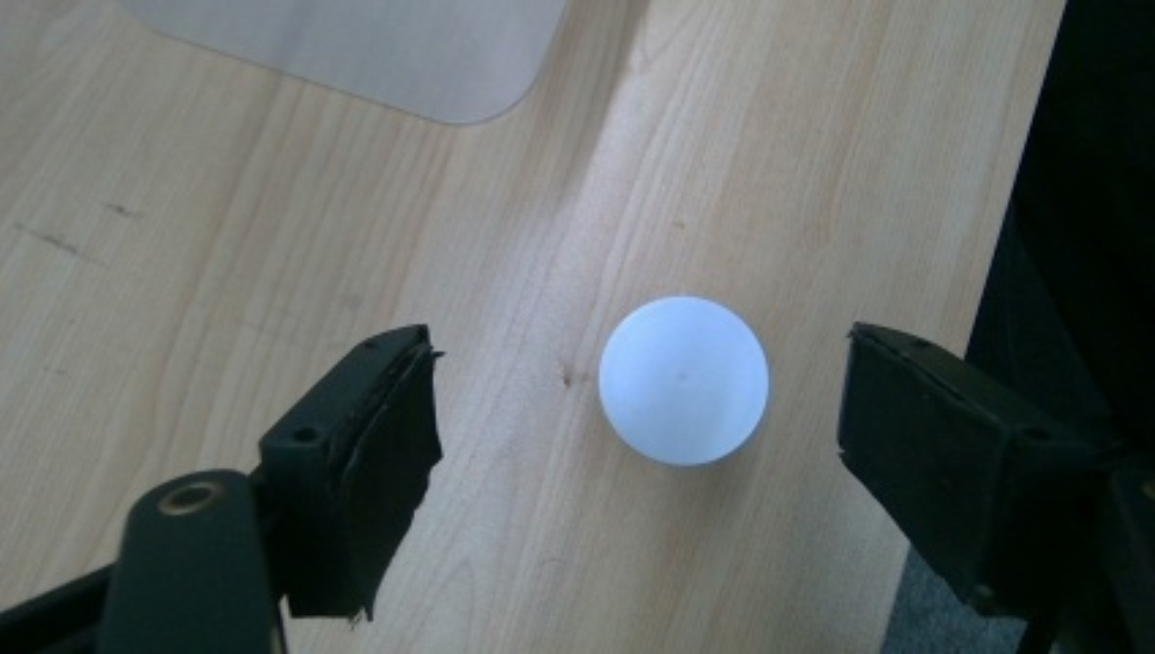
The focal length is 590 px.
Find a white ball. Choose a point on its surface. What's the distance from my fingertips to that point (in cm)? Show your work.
Where the fingertips would meet: at (628, 366), depth: about 11.4 cm
White ball: at (685, 374), depth: about 14.0 cm
Ahead = object depth - fingertip depth = 14.0 - 11.4 = 2.6 cm
Right of the fingertips: about 1.6 cm
Down from the fingertips: about 0.4 cm
Total distance = sqrt(ahead^2 + right^2 + down^2) = sqrt(2.6^2 + 1.6^2 + 0.4^2) = 3.1 cm
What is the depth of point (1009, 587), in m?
0.072
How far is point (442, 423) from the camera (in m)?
0.199
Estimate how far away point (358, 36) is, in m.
0.221
